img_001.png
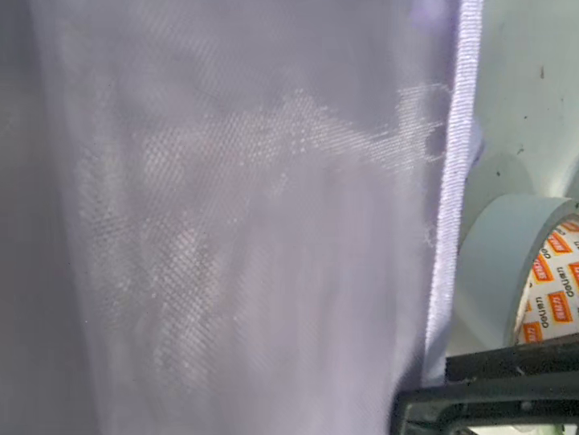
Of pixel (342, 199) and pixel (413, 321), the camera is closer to pixel (342, 199).
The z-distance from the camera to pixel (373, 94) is 12.3 cm.
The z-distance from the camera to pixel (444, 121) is 13.9 cm.
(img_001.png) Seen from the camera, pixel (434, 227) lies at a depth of 14.3 cm.
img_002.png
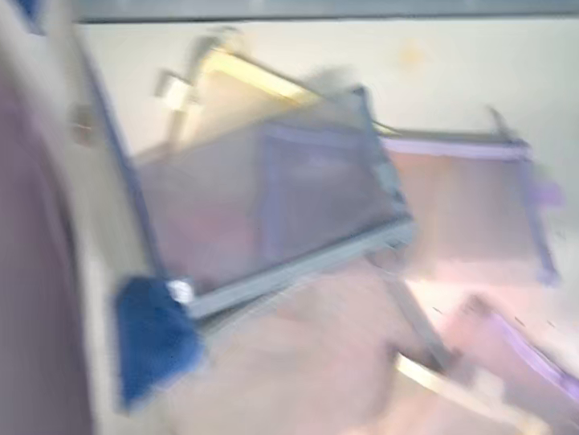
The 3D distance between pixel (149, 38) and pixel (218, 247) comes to 17.5 cm.
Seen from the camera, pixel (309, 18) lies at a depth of 49.3 cm.
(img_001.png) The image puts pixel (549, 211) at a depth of 23.4 cm.
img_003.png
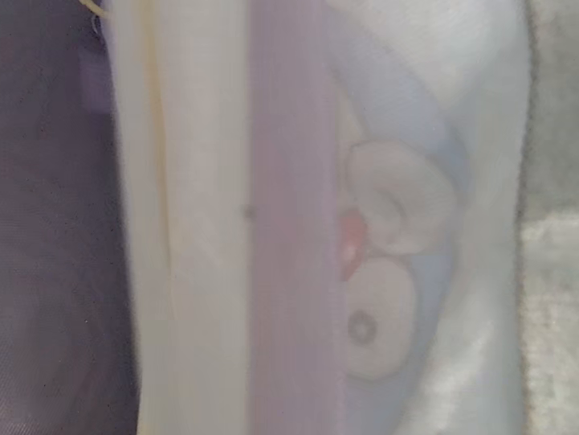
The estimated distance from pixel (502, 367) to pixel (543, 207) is 2.8 cm.
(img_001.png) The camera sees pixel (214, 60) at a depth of 9.4 cm.
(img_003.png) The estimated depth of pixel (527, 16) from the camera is 9.6 cm.
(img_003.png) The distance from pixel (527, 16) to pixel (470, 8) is 0.9 cm.
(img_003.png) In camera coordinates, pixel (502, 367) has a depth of 10.4 cm.
